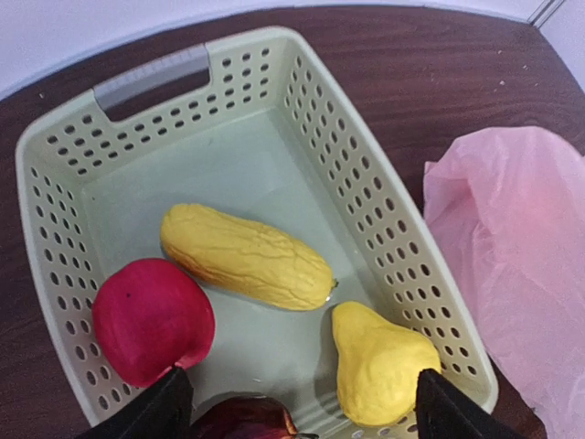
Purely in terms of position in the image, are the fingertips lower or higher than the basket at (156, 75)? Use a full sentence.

In the image, the fingertips appear lower than the basket at (156, 75).

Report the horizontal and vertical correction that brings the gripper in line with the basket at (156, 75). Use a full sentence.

The planar move that aligns the end effector with the basket at (156, 75) is 3.7 in to the left and 4.2 in up.

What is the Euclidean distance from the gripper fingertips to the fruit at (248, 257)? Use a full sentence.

The gap from the gripper tips to the fruit at (248, 257) is around 4.0 in.

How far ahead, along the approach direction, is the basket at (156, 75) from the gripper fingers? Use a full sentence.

Along where the gripper points, the separation between its tips and the basket at (156, 75) is 5.0 in.

